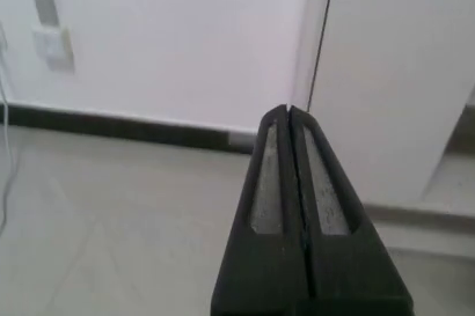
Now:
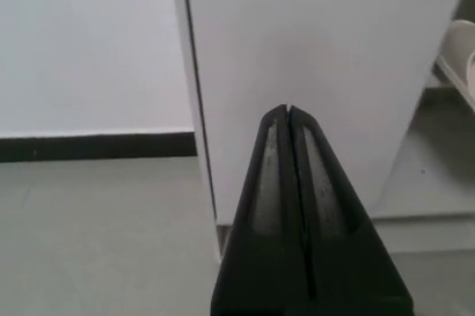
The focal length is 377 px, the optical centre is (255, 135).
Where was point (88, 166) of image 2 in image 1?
[185, 149]
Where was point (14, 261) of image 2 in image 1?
[127, 208]
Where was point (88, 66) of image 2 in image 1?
[212, 68]
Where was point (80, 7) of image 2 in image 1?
[221, 24]
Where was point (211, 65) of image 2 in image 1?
[340, 61]
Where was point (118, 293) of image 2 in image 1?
[207, 243]
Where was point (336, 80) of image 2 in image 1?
[416, 83]
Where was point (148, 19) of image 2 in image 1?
[267, 39]
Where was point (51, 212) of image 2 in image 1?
[156, 178]
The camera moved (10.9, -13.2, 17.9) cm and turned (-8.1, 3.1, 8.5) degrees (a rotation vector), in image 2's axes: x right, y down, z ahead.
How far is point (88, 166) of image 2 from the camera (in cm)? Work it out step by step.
Match in image 1: (185, 149)
Lens distortion: small
With the camera's turn undone = (185, 149) rotated by (8.1, -3.1, -8.5) degrees = (162, 108)
Shift in x = 162 - 88 = 74 px
Pixels from centre = 162 - 255 = -93 px
Depth = (focal length × move right - pixels from centre × move ahead) / shift = (377 × 10.9 - (-93) × 17.9) / 74 = (4109.3 - (-1664.7)) / 74 = 5774 / 74 = 78.0 cm
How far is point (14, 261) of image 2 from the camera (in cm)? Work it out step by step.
Match in image 1: (127, 208)
Lens distortion: small
With the camera's turn undone = (127, 208) rotated by (8.1, -3.1, -8.5) degrees = (115, 174)
Shift in x = 115 - 14 = 101 px
Pixels from centre = 115 - 255 = -140 px
Depth = (focal length × move right - pixels from centre × move ahead) / shift = (377 × 10.9 - (-140) × 17.9) / 101 = (4109.3 - (-2506)) / 101 = 6615.3 / 101 = 65.5 cm
